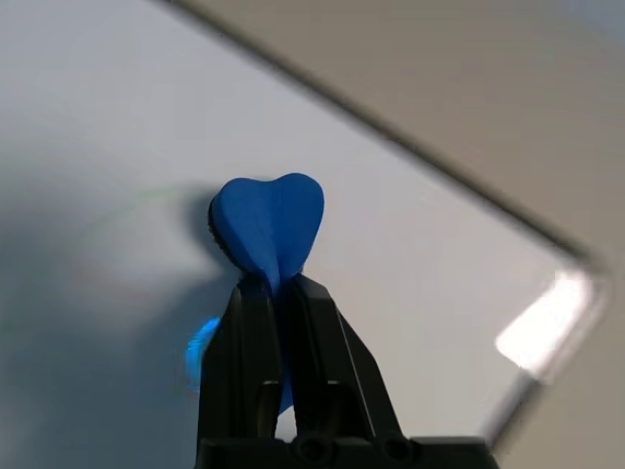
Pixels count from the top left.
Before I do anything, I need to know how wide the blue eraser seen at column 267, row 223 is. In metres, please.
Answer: 0.037 metres
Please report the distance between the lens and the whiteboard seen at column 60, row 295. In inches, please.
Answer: 6.7 inches
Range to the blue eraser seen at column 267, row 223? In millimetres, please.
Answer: 142 millimetres
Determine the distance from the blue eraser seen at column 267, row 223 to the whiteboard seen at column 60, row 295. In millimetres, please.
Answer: 91 millimetres
